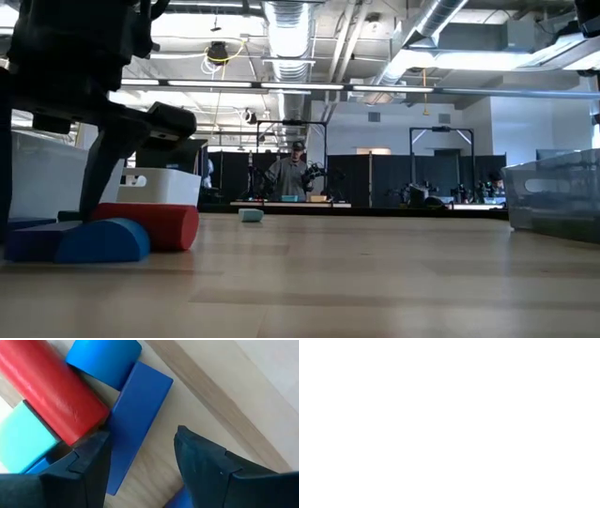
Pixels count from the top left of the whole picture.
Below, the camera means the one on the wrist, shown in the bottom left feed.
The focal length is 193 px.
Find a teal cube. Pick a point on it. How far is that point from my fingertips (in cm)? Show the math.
Where the fingertips would meet: pixel (142, 436), depth ≈ 11.0 cm
Teal cube: pixel (18, 439), depth ≈ 9.7 cm
Ahead = object depth - fingertip depth = 9.7 - 11.0 = -1.3 cm
Right of the fingertips ≈ -6.4 cm
Down from the fingertips ≈ 0.0 cm
Straight-line distance = √(ahead² + right² + down²) = √((-1.3)² + (-6.4)² + 0.0²) = 6.5 cm
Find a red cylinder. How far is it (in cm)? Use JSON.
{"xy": [48, 392], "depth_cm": 9.0}
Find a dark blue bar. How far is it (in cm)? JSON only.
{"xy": [137, 421], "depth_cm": 10.1}
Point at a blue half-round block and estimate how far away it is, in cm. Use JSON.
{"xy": [103, 350], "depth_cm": 9.7}
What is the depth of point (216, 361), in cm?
11.6
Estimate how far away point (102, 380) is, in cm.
9.8
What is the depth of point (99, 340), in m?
0.097
